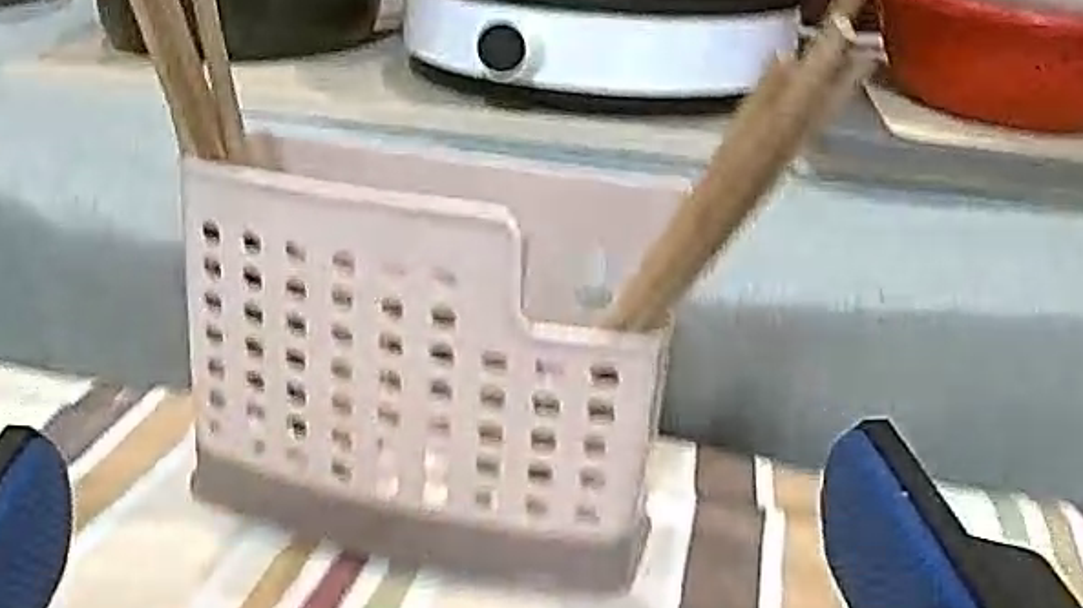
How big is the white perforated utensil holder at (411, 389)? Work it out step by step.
Actual size ≈ 15.8 cm
Opposite edges: (387, 558), (439, 154)
Apparent size = √((439 − 387)² + (558 − 154)²) = 407 px
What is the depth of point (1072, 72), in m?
0.573
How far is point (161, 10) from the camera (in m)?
0.381
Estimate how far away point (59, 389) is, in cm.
52.6
